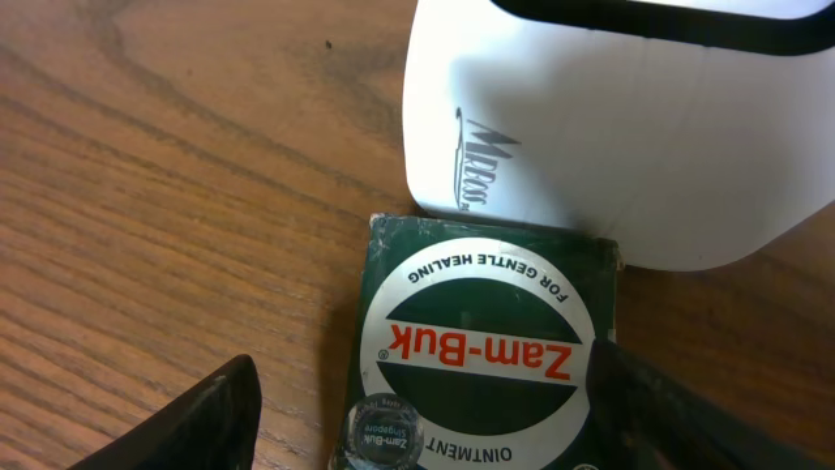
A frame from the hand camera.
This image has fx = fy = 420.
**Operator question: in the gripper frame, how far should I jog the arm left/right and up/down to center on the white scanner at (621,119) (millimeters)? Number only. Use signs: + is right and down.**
(40, -57)

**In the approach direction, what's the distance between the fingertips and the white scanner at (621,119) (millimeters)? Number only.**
11

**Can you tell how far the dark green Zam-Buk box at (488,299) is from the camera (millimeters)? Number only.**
99

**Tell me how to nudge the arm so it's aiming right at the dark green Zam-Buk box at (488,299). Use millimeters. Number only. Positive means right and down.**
(18, -16)

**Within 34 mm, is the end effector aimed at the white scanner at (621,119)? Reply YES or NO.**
NO

